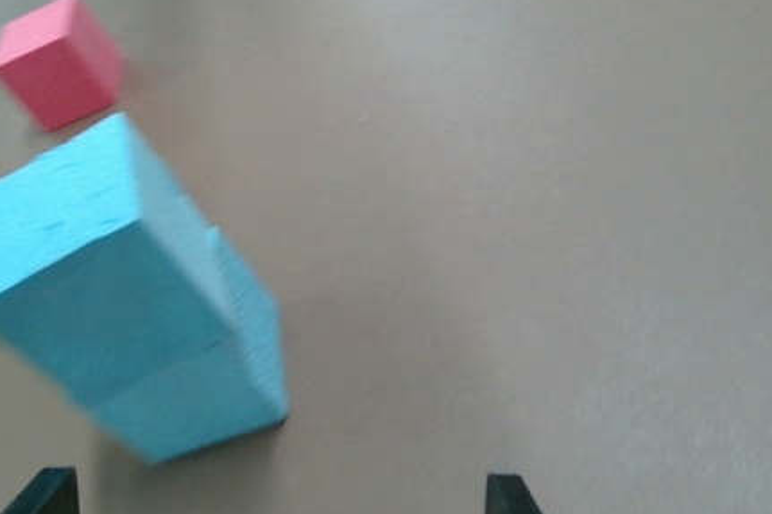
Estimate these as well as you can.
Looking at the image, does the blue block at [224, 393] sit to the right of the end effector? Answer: No.
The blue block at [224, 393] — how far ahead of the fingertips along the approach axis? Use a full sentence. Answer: The forward distance from the fingertips along the gripper's axis to the blue block at [224, 393] is 9.7 centimetres.
